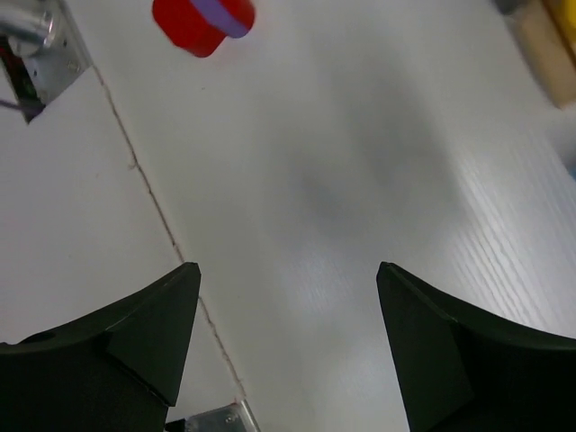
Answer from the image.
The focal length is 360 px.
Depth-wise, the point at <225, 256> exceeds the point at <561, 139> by 4.4 inches.
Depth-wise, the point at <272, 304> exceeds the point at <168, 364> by 9.7 inches.
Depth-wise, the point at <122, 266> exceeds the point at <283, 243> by 2.8 inches.
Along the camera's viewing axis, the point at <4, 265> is 19.4 inches out.
